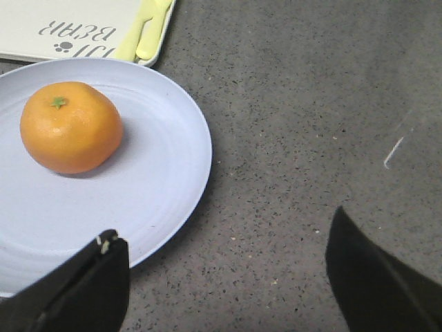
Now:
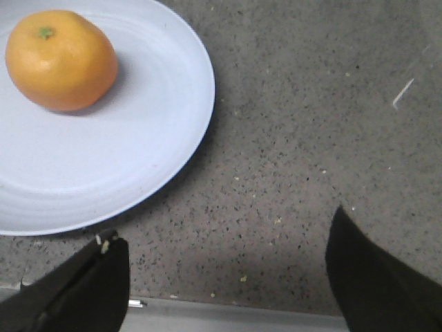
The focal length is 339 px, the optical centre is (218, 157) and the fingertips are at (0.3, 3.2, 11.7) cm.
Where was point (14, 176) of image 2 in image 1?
[18, 238]
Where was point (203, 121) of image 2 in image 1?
[200, 182]
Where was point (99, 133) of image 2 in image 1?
[102, 195]
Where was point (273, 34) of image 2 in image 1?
[265, 101]
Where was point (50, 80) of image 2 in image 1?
[60, 145]
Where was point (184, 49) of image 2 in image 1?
[183, 115]
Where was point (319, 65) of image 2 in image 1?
[308, 129]
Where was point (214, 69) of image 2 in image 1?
[211, 133]
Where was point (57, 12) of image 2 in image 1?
[70, 83]
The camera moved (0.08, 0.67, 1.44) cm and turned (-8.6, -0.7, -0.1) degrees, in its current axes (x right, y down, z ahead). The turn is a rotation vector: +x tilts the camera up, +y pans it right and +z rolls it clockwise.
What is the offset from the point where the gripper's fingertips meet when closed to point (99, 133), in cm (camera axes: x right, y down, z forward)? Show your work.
In image 1: (102, 195)
Lens distortion: small, but there's too little parallax to triangulate reliably
Depth by eye ≈ 26.5 cm
Right of the camera = (x - centre x) * depth / focal length = (99 - 218) * 26.5 / 339 = -9.3 cm
Down from the camera = (y - centre y) * depth / focal length = (133 - 157) * 26.5 / 339 = -1.9 cm
Offset = (right, down, depth) - fingertips = (-9.3, -1.9, 26.5) - (0.3, 3.2, 11.7) = (-9.6, -5.1, 14.8) cm
Between the fingers? no
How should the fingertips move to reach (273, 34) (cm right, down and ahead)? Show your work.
In image 1: (265, 101)
Lens distortion: small, but there's too little parallax to triangulate reliably
Depth by eye ≈ 32.8 cm
Right of the camera ≈ 5.2 cm
Down from the camera ≈ -11.8 cm
Offset = (right, down, depth) - fingertips = (5.2, -11.8, 32.8) - (0.3, 3.2, 11.7) = (4.9, -15.0, 21.1) cm
Between the fingers? no
